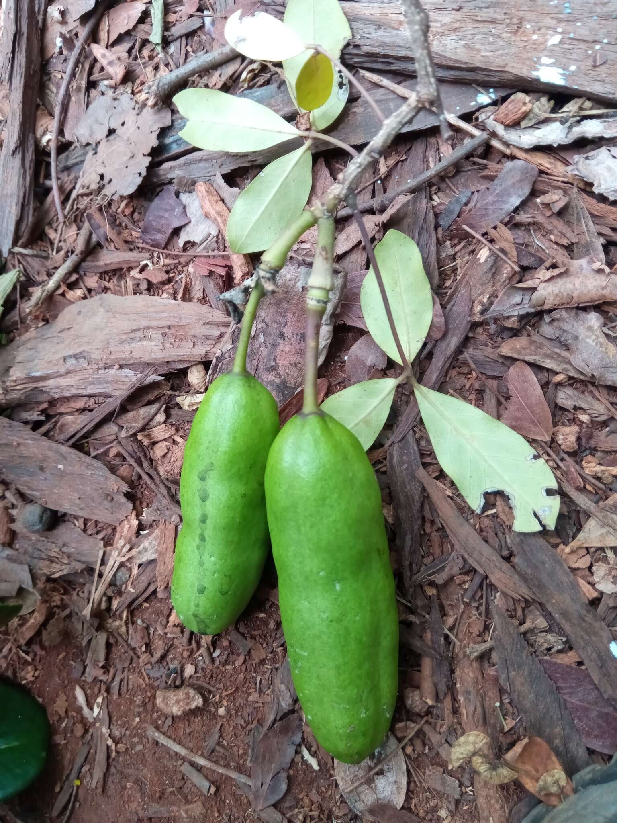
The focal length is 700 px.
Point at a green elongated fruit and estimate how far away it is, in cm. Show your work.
Pixel: (335, 583)
Edges: (313, 412), (357, 760)
Size in pixels = √((357 − 313)² + (760 − 412)²) = 351 px
Actual size ≈ 12.2 cm
Depth = focal length × actual size ÷ size in pixels = 700 × 12.2 ÷ 351 = 24.3 cm
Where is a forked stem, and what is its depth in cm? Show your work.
Pixel: (317, 306)
Edges: (307, 413), (327, 214)
Size in pixels = √((327 − 307)² + (413 − 214)²) = 200 px
Actual size ≈ 7.1 cm
Depth = focal length × actual size ÷ size in pixels = 700 × 7.1 ÷ 200 = 24.9 cm
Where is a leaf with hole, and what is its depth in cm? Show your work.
Pixel: (489, 459)
Edges: (414, 390), (555, 520)
Size in pixels = √((555 − 414)² + (520 − 390)²) = 192 px
Actual size ≈ 7.3 cm
Depth = focal length × actual size ÷ size in pixels = 700 × 7.3 ÷ 192 = 26.6 cm
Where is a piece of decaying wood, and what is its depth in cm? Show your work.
Pixel: (345, 129)
Edges: (72, 168), (509, 90)
Size in pixels = √((509 − 72)² + (168 − 90)²) = 444 px
Actual size ≈ 19.1 cm
Depth = focal length × actual size ÷ size in pixels = 700 × 19.1 ÷ 444 = 30.1 cm
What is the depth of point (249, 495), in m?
0.260
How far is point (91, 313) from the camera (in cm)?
32.5
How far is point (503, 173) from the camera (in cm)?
28.4
